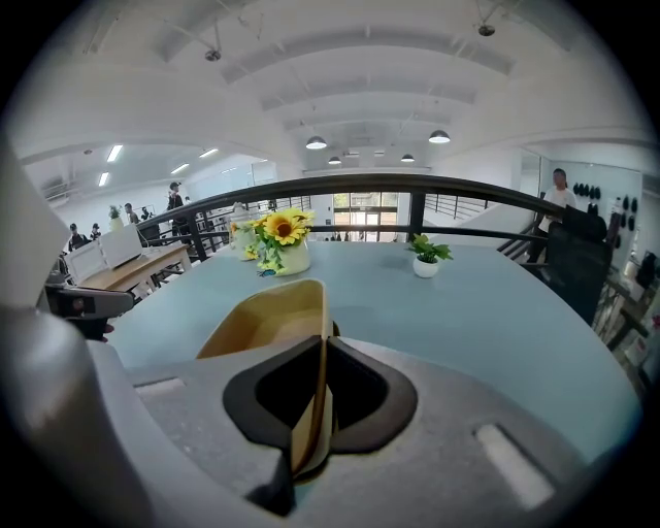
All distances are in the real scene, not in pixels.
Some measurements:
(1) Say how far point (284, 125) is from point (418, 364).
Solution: 5.62 m
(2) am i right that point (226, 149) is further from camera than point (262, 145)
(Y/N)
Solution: N
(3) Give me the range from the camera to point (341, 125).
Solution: 3.92 m
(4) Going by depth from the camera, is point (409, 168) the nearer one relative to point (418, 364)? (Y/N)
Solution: N
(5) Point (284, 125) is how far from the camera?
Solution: 3.69 m
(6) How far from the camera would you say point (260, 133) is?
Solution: 3.27 m
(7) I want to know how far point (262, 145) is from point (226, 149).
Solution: 1.21 m
